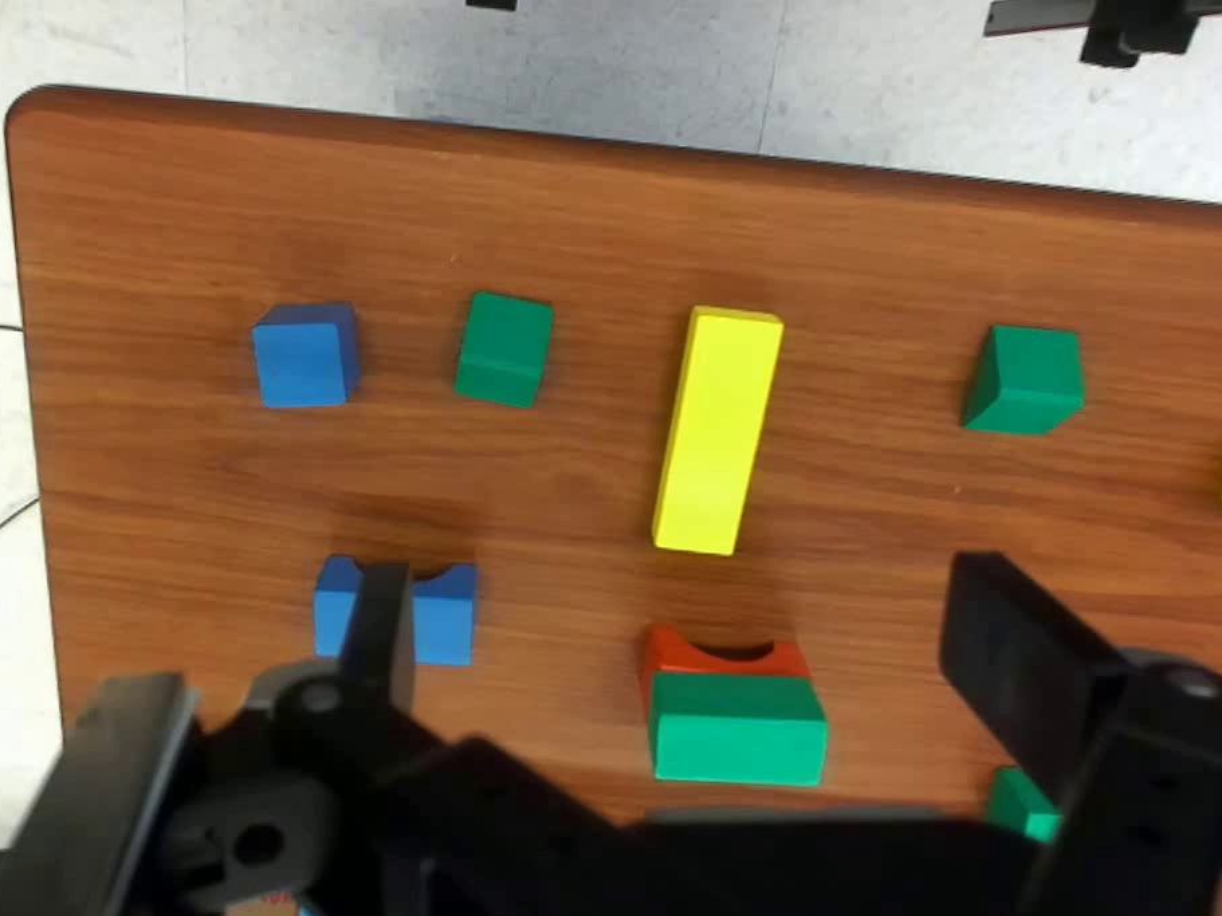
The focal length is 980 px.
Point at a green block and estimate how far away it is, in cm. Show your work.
Location: (1026, 393)
Endpoints: (1021, 433), (1030, 329)
Size in the image = √((1030 - 1021)² + (433 - 329)²) = 104 px
True size ≈ 3.7 cm
Depth = focal length · true size / size in the image = 980 · 3.7 / 104 = 34.9 cm
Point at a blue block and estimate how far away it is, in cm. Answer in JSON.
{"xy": [305, 333], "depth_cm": 33.0}
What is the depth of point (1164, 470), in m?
0.368
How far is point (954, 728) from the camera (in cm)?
42.2
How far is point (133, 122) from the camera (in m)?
0.336
